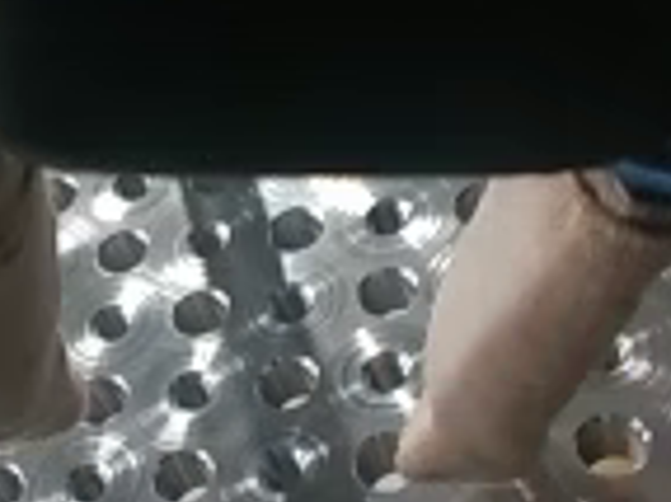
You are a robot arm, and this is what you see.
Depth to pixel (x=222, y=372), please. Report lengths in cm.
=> Roughly 20.3 centimetres
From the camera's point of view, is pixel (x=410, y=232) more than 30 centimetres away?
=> No
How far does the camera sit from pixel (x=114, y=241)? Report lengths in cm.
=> Roughly 22.5 centimetres
